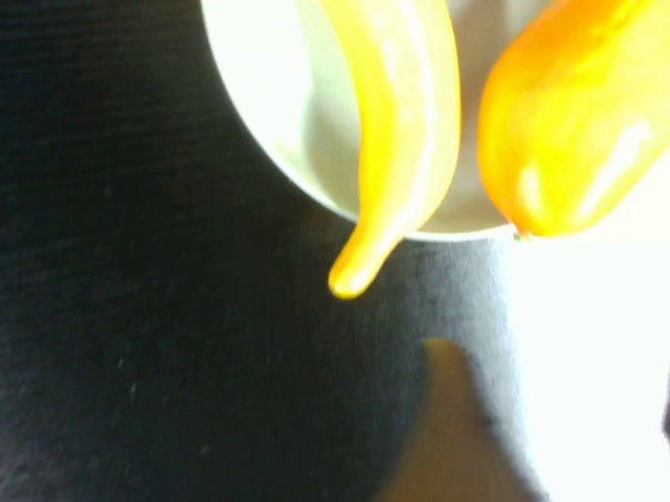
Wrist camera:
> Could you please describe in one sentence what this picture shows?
A yellow banana and a shiny orange fruit-like object sit in a pale bowl on a dark surface, with a blurry brown shape at the bottom and a very bright white area on the right.
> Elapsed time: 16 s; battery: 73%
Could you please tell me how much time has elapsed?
16 seconds
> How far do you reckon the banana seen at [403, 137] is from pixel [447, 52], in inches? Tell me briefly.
roughly 1.2 in
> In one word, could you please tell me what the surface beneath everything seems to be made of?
Wood
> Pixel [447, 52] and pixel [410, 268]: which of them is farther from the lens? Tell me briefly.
Pixel [410, 268], by depth.
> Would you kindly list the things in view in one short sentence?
I can see a banana, an orange fruit-like object, a pale bowl, a dark surface and a blurry brown shape.
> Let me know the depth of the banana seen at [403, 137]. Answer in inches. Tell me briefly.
About 8.1 in.
